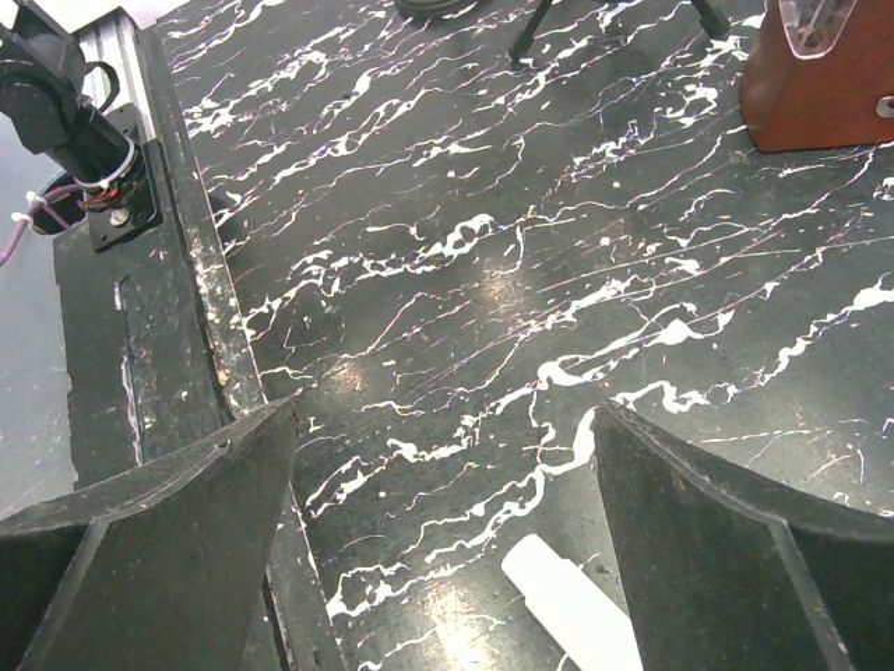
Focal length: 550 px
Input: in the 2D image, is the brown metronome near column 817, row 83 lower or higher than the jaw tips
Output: In the 2D image, the brown metronome near column 817, row 83 appears higher than the jaw tips.
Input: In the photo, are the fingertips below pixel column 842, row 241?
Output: Yes.
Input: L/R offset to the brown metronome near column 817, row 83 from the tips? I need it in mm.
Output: Estimate: 220mm to the right.
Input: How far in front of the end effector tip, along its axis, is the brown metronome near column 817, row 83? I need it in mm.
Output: That'd be 242mm.
